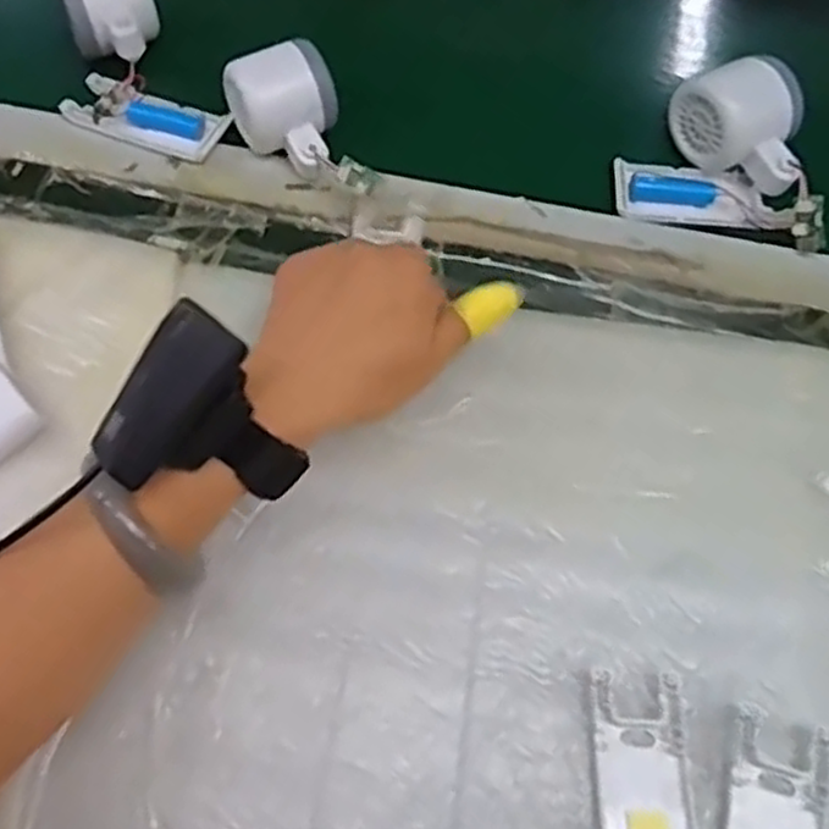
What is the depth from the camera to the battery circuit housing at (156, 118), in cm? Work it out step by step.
Edges: (63, 100), (214, 147)
Physical size parallel to the image plane ≈ 10.1 cm
Size in the image = sqrt((214 - 63)^2 + (147 - 100)^2) = 158 px
Focal length ≈ 880 px
Distance from the camera = focal length * physical size / size in the image = 880 * 10.1 / 158 = 56.3 cm
